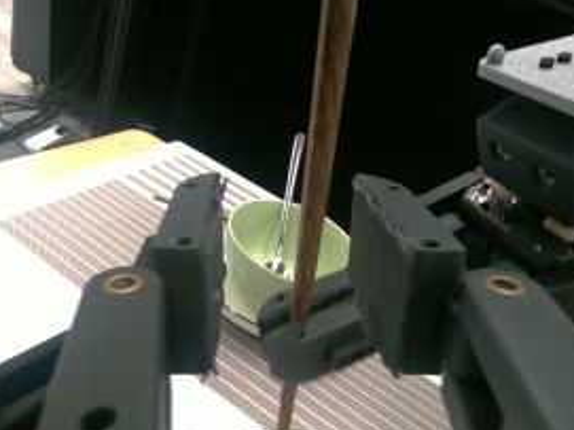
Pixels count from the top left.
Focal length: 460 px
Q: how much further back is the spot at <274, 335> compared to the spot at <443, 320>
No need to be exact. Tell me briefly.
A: My estimate is 7cm.
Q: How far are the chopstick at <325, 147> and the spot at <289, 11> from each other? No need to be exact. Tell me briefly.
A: About 136cm.
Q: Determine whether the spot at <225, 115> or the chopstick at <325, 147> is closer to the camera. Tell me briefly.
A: The chopstick at <325, 147> is closer.
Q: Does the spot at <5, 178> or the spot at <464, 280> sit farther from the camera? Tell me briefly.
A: My answer is the spot at <5, 178>.
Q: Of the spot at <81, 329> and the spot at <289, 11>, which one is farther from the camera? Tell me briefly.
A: The spot at <289, 11> sits farther back.
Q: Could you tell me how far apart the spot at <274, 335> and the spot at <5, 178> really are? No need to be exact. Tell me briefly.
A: That's roughly 45cm.
